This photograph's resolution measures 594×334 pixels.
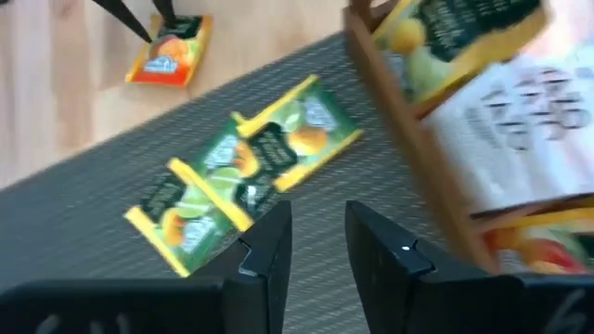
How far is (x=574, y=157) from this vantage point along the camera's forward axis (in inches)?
5.49

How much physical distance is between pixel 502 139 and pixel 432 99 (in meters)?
0.050

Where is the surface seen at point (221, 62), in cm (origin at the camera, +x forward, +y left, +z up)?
(26.5, 6.5, 9.0)

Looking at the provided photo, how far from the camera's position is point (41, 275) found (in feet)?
0.862

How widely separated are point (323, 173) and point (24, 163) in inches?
11.26

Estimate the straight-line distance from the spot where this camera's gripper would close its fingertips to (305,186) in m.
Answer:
0.124

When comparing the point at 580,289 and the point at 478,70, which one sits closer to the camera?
the point at 580,289

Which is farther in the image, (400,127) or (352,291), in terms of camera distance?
(352,291)

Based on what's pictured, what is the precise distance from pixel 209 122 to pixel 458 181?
19.3 centimetres

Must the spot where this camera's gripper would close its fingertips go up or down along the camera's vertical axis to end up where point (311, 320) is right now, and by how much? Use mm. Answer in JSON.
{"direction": "down", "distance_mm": 93}

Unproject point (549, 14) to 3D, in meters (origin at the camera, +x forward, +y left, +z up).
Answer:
(0.148, -0.127, 0.075)

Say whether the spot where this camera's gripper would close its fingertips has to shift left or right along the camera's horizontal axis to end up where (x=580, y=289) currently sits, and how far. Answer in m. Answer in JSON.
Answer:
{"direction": "right", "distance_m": 0.023}

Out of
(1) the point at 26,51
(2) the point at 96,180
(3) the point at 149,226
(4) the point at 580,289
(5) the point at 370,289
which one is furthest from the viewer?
(1) the point at 26,51

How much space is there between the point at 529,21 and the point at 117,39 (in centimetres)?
32.7

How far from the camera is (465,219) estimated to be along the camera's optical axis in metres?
0.165

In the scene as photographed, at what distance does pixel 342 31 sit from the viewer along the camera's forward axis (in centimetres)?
24.9

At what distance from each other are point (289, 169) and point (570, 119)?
16.4 cm

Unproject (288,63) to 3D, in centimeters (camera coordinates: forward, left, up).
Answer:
(25.3, 0.6, 8.5)

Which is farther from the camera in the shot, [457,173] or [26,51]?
[26,51]

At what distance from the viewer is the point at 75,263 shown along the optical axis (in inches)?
10.17

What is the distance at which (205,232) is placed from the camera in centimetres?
23.7

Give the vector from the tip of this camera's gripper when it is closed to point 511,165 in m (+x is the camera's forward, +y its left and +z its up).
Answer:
(0.041, -0.098, 0.018)

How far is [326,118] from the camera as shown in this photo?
0.232 meters

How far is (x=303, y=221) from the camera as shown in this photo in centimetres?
22.9

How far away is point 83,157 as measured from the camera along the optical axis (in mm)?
275

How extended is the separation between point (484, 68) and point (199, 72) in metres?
0.218

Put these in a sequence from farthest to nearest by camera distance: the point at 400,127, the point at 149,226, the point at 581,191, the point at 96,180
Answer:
the point at 96,180 > the point at 149,226 > the point at 400,127 > the point at 581,191
